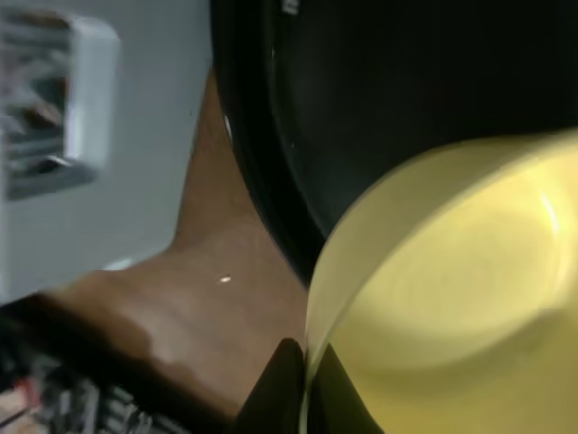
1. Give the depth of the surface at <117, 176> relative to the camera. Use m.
about 0.171 metres
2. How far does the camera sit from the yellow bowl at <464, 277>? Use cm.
about 13.3 centimetres
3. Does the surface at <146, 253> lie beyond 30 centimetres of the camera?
no
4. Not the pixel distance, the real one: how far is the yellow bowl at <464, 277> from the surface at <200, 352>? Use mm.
about 185 millimetres
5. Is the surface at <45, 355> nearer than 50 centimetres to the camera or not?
yes
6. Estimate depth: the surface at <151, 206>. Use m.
about 0.201 metres
